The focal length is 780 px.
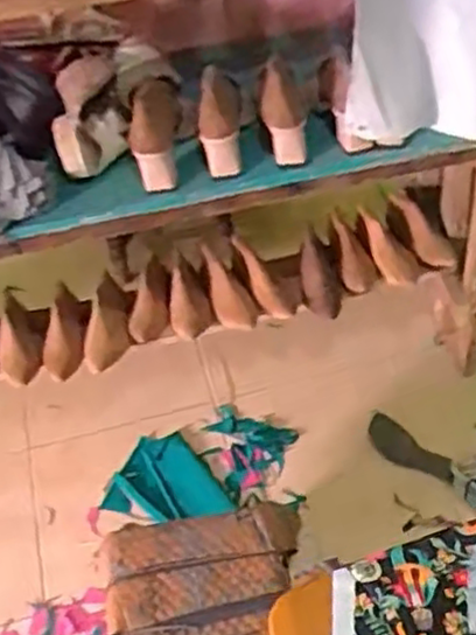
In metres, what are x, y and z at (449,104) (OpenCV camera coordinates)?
(0.352, -0.342, 1.320)

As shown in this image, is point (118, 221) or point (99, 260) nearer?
point (118, 221)

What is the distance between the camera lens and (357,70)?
3.955 feet

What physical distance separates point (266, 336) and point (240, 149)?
0.661 m

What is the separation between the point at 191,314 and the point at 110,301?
0.171 m

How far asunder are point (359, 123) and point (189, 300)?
58.1 cm

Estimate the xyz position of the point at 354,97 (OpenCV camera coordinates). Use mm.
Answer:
(178, -315, 1211)

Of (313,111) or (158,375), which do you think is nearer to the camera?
(313,111)

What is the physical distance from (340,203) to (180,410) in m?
0.643

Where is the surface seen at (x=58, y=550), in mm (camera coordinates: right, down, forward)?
(-341, 452, 1511)

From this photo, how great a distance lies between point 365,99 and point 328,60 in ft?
0.410

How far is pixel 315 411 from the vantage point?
188.0 centimetres

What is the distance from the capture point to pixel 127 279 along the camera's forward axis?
2.188m

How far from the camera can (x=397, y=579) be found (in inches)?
24.25

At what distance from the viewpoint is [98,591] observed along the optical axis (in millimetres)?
1461

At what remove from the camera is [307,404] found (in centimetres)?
188.4

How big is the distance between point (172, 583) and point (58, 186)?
0.625 meters

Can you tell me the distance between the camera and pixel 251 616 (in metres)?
1.086

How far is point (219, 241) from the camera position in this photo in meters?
2.137

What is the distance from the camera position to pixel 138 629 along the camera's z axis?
1.101 m
